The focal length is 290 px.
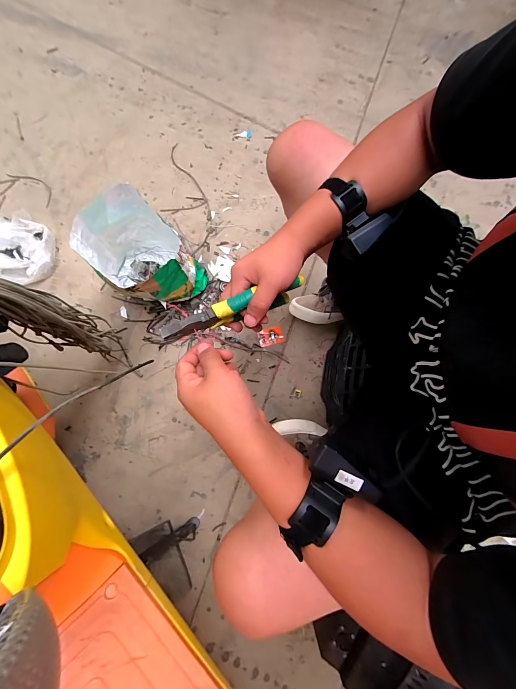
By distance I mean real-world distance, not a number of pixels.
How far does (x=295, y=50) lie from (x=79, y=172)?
0.908 metres

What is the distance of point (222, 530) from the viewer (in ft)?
2.349

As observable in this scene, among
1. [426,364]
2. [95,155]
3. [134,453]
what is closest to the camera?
[426,364]

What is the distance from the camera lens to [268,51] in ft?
3.527

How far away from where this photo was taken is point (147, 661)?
0.448 meters

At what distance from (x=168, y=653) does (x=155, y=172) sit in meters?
1.182

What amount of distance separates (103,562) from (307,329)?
66.4 cm

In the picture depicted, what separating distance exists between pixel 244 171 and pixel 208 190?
5.50 inches

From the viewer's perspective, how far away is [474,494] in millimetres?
349

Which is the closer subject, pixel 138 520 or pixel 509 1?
pixel 138 520

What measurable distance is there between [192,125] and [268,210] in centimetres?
42.4

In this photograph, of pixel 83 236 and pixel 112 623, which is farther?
pixel 83 236

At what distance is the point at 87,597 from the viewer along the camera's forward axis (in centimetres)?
45.4

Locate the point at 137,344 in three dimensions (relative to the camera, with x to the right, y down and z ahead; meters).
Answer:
(-0.337, 0.001, 0.817)

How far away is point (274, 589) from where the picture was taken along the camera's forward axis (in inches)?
11.06

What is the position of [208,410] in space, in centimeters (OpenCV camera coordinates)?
(-4.8, 6.3, 28.1)

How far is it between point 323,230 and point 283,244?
0.180 ft

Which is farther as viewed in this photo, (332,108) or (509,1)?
(509,1)

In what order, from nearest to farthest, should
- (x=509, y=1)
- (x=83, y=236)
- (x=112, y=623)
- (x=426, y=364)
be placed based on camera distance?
(x=426, y=364) < (x=112, y=623) < (x=83, y=236) < (x=509, y=1)

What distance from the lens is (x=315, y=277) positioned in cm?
85.5

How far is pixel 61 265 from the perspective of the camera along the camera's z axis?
87.9cm

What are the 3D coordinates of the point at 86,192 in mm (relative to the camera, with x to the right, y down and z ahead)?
(-566, -501, 961)

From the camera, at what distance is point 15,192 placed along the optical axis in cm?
94.9
